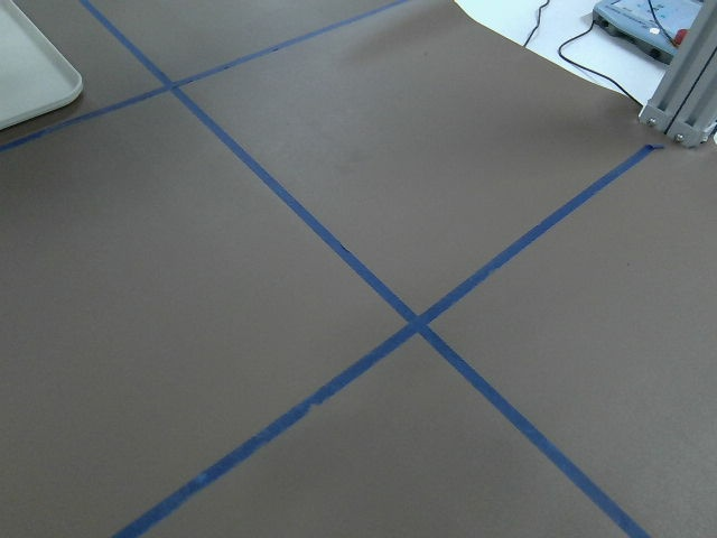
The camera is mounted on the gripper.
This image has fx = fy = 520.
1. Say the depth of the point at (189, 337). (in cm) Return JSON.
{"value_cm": 38.4}
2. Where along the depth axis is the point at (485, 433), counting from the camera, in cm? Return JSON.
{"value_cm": 34.8}
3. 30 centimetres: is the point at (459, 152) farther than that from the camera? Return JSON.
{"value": true}
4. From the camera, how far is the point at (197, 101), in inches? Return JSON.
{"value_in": 22.2}
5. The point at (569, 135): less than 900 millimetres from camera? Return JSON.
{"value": true}
